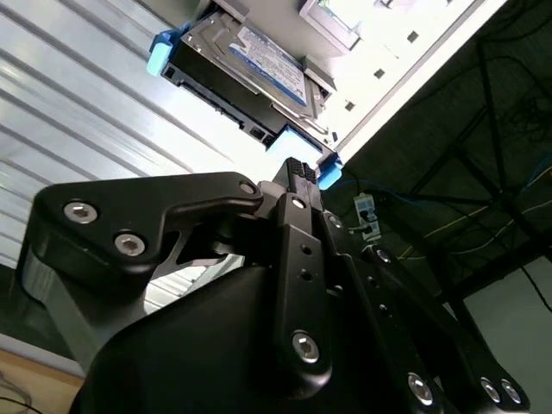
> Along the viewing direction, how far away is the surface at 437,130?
119.2cm
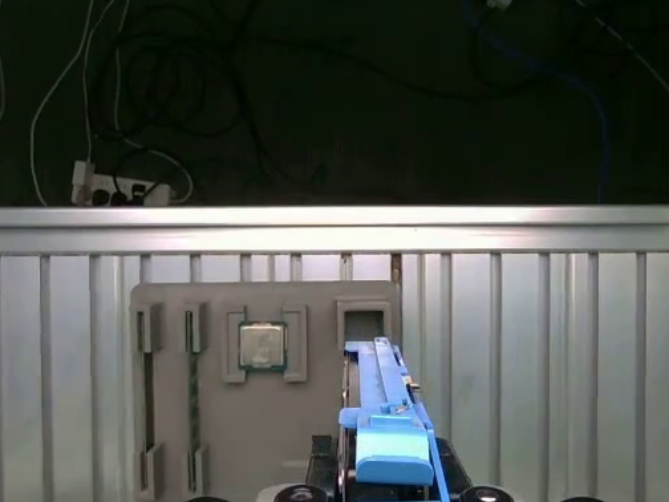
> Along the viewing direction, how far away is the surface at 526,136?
124.5cm
